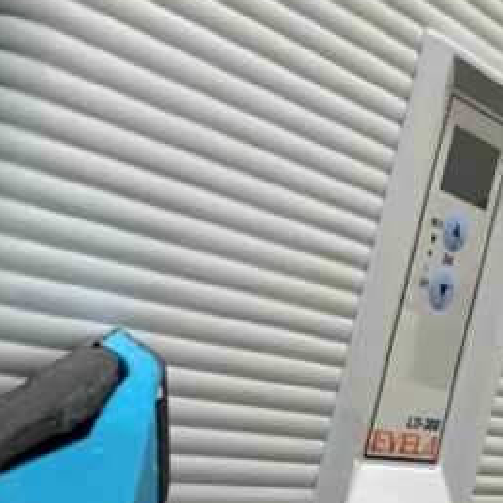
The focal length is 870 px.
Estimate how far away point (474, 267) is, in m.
0.285
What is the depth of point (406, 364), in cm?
26.9
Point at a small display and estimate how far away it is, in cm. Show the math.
Location: (470, 162)
Edge pixels: (462, 199), (478, 139)
Span in pixels = sqrt((478 - 462)^2 + (199 - 139)^2) = 62 px
True span ≈ 2.0 cm
Distance from the camera = focal length * true span / span in pixels = 870 * 2.0 / 62 = 28.1 cm
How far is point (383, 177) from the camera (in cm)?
24.7
